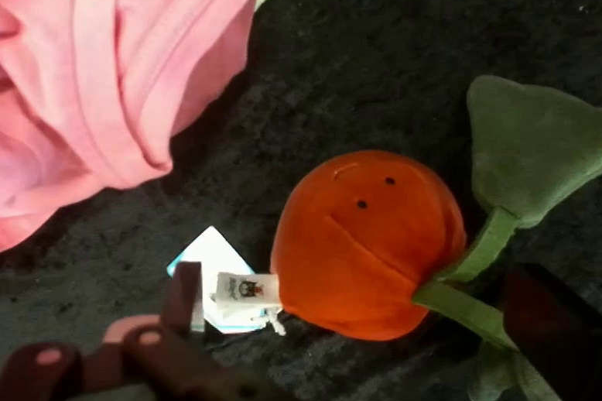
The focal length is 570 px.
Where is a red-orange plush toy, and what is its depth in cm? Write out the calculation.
Location: (369, 235)
Edge pixels: (336, 331), (400, 157)
Size in pixels = sqrt((400 - 336)**2 + (331 - 157)**2) = 185 px
True size ~ 7.2 cm
Distance from the camera = focal length * true size / size in pixels = 570 * 7.2 / 185 = 22.2 cm
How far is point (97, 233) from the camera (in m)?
0.28
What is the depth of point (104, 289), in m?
0.29
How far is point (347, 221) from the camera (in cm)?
20.4
